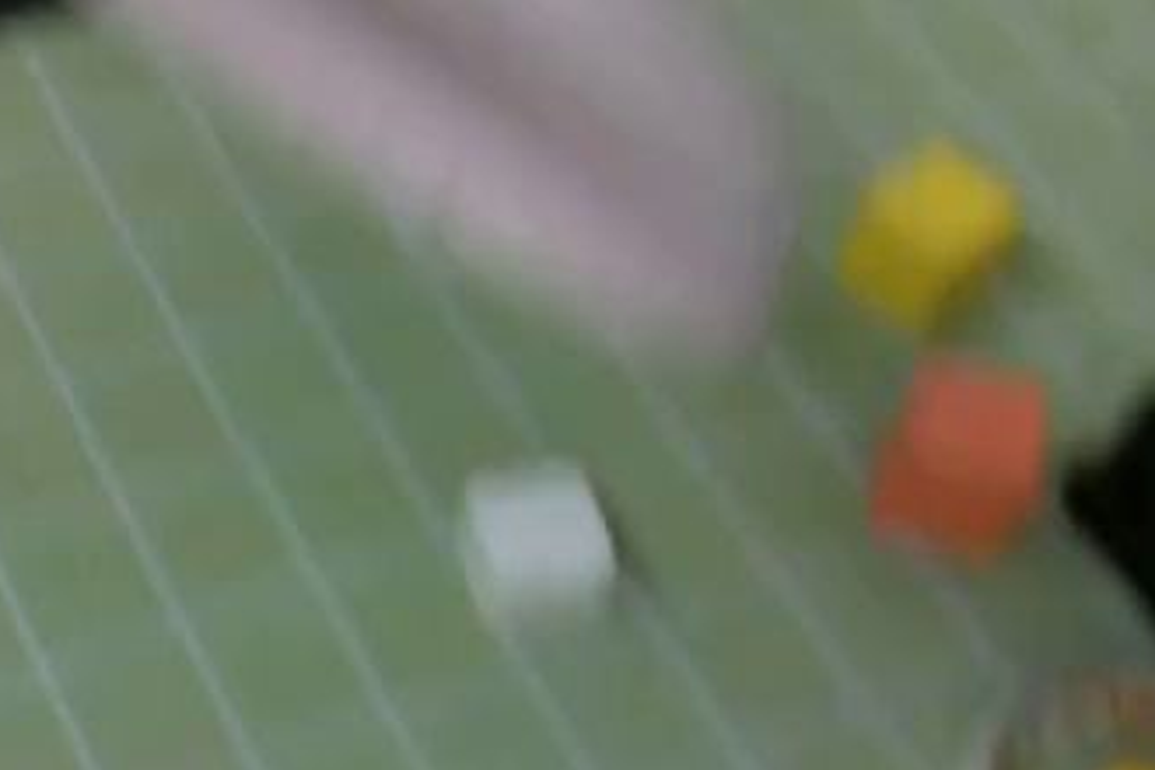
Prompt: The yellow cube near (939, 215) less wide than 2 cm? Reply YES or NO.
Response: NO

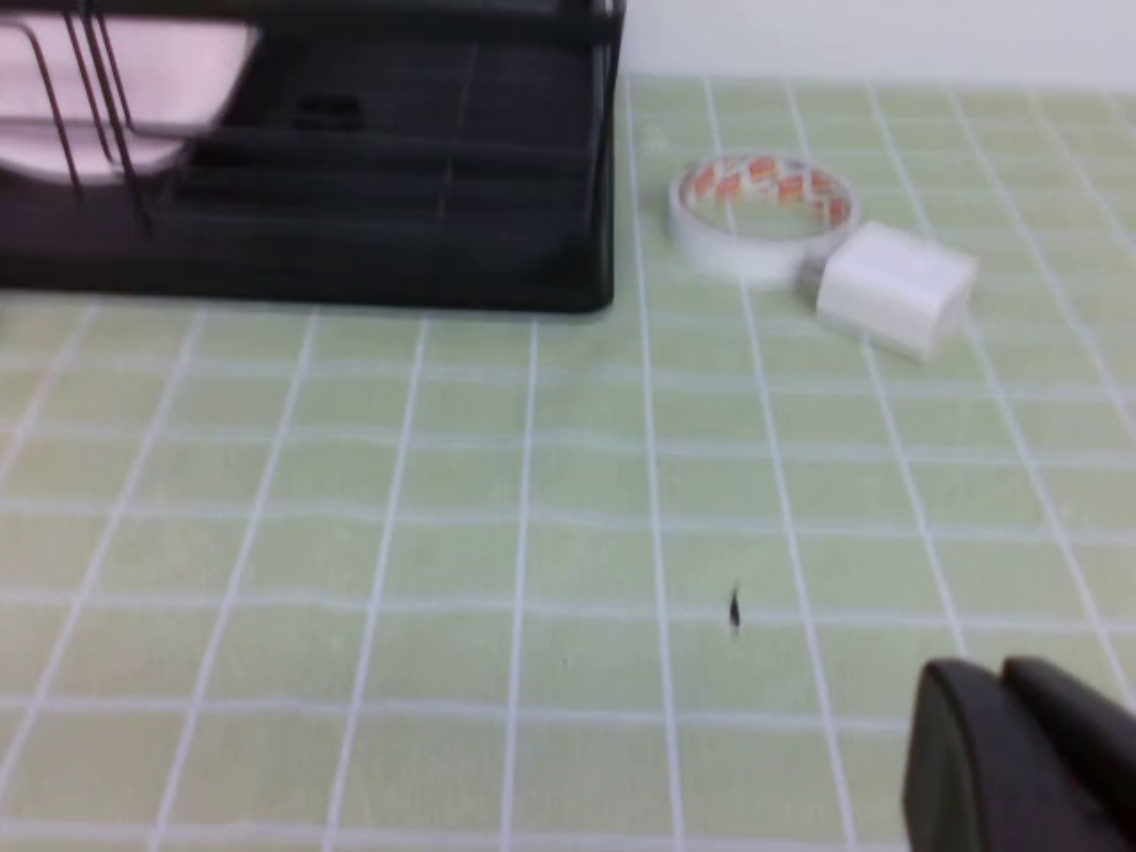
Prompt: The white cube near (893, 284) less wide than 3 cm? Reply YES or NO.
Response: NO

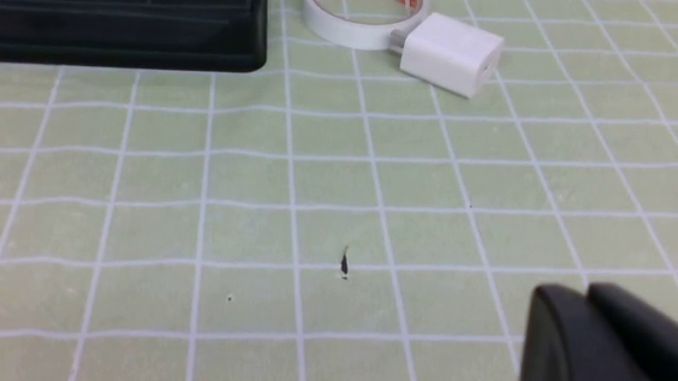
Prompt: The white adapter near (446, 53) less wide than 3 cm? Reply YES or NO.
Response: NO

